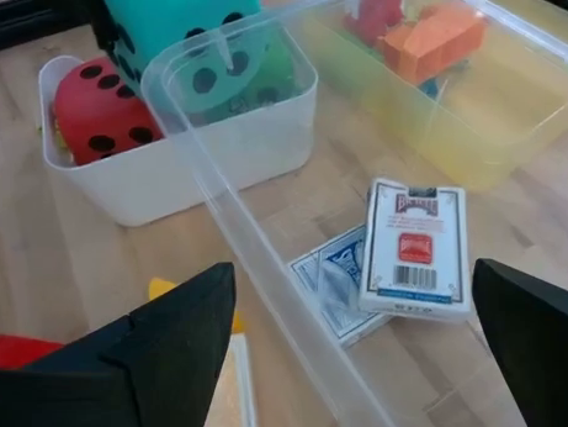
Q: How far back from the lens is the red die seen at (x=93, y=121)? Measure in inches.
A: ~11.7 inches
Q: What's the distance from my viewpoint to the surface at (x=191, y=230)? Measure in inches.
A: ~13.0 inches
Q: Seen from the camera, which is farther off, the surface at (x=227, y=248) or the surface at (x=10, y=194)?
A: the surface at (x=10, y=194)
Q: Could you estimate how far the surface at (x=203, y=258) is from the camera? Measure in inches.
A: ~12.3 inches
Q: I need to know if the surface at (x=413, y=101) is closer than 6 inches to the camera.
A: no
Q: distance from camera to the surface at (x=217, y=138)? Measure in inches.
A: ~11.3 inches
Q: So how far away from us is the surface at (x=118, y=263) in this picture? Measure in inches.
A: ~12.6 inches
